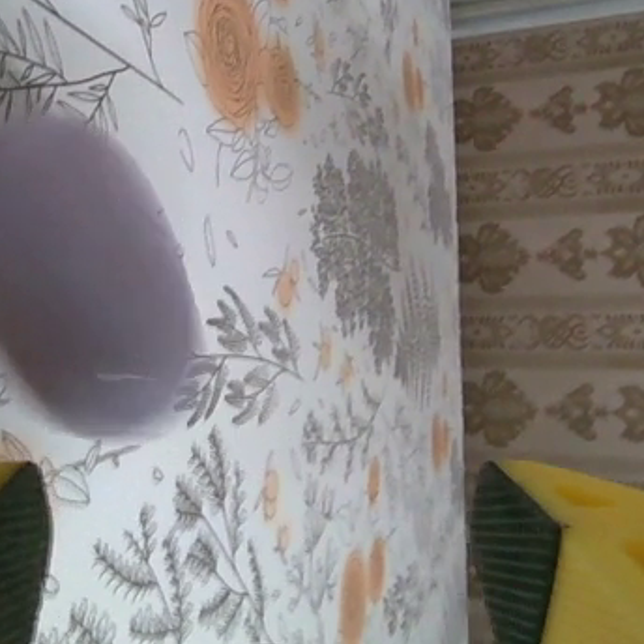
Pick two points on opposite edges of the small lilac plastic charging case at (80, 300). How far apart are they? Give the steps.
True size ~ 6.3 cm
Opposite edges: (27, 123), (121, 435)
Apparent size = sqrt((121 - 27)**2 + (435 - 123)**2) = 326 px
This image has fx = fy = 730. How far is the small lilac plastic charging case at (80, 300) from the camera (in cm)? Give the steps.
Depth = focal length * true size / apparent size = 730 * 6.3 / 326 = 14.1 cm
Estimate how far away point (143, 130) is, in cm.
15.9
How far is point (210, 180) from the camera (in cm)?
18.9
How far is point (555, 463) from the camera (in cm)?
63.6
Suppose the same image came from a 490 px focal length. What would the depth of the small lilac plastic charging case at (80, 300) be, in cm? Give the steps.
Depth = focal length * true size / apparent size = 490 * 6.3 / 326 = 9.5 cm
